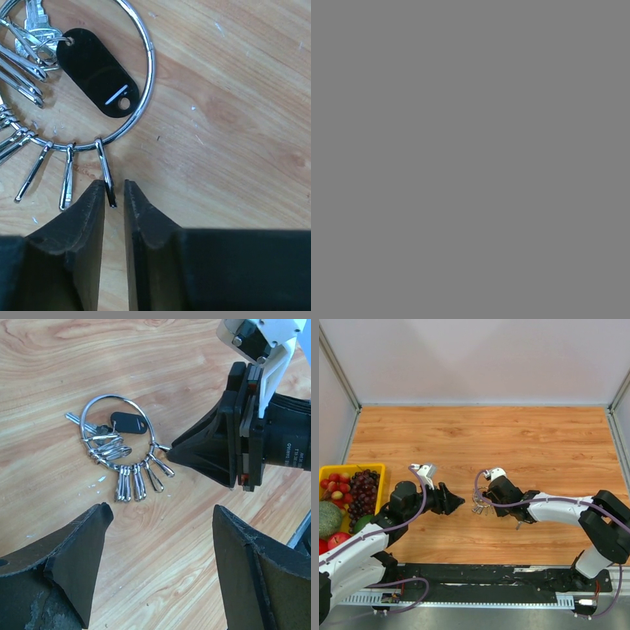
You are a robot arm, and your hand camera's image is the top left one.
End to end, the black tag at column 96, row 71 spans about 44 mm.
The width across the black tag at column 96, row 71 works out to 22 mm.
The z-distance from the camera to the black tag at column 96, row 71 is 134 mm.
